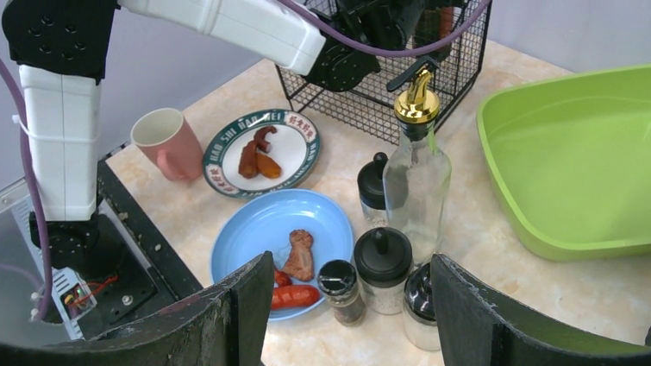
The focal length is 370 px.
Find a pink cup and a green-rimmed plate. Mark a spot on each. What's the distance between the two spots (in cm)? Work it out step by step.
Pink cup: at (161, 133), depth ≈ 59.1 cm
Green-rimmed plate: at (293, 141), depth ≈ 64.4 cm
Gap across the image ≈ 20.2 cm
Depth gap = 64.4 - 59.1 = 5.3 cm
Distance = sqrt(gap across the image^2 + depth gap^2) = sqrt(20.2^2 + 5.3^2) = 20.9 cm
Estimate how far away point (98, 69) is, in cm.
32.3
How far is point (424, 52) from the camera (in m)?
0.395
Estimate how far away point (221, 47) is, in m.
0.812
